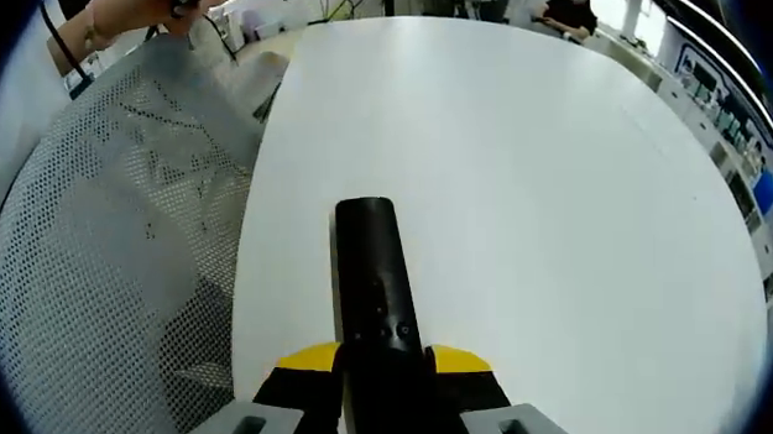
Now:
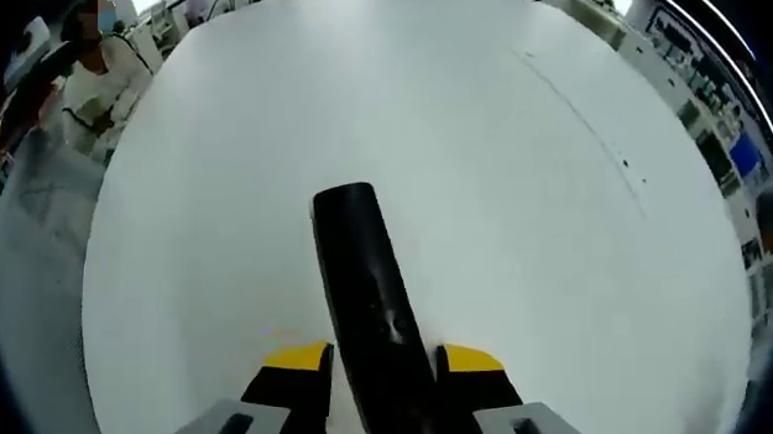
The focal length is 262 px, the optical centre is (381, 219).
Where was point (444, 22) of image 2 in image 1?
[572, 76]
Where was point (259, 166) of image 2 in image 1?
[534, 165]
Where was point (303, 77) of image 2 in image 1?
[516, 100]
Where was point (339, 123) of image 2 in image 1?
[569, 146]
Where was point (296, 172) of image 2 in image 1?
[565, 176]
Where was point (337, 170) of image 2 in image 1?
[587, 180]
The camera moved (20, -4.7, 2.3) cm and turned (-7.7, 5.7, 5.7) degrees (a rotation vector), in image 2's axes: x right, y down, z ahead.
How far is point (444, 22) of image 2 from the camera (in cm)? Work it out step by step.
Match in image 1: (572, 76)
Lens distortion: too large to triangulate
Depth: about 30.8 cm
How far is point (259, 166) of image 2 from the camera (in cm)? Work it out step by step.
Match in image 1: (534, 165)
Lens distortion: too large to triangulate
Depth: about 17.9 cm
